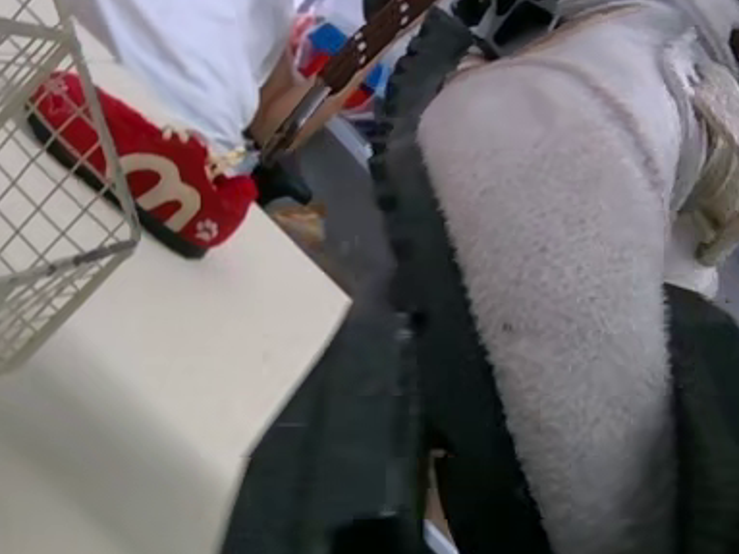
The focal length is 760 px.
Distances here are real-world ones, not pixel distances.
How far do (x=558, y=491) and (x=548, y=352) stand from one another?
0.012 m

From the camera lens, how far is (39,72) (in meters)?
0.269

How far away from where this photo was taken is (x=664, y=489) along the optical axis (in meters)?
0.067

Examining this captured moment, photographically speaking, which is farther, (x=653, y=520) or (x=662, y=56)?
(x=662, y=56)

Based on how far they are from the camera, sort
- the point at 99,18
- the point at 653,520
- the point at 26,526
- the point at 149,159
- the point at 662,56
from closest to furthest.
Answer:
the point at 653,520, the point at 662,56, the point at 26,526, the point at 149,159, the point at 99,18

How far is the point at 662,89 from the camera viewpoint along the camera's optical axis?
3.61 inches

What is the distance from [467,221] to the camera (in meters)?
0.076

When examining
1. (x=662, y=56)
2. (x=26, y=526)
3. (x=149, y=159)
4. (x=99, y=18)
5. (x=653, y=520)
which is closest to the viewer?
(x=653, y=520)

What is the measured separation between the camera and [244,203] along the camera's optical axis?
0.564 m

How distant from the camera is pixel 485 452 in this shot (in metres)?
0.070

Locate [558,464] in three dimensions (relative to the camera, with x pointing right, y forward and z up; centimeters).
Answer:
(1.7, 6.7, -1.7)

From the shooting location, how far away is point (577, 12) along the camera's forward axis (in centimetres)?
12.6

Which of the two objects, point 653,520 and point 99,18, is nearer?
point 653,520

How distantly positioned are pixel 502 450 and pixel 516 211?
23 millimetres

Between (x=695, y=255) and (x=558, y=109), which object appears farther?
(x=695, y=255)

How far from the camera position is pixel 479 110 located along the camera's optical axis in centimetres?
8.2

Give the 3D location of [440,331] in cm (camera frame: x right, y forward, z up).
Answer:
(0.7, 7.4, -0.5)

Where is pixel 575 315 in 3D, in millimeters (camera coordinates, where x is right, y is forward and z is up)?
(19, 69, -3)

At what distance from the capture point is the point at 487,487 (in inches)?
2.74

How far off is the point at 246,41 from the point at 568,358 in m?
1.067

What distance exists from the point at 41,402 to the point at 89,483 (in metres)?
0.043

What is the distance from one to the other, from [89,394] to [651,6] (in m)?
0.331
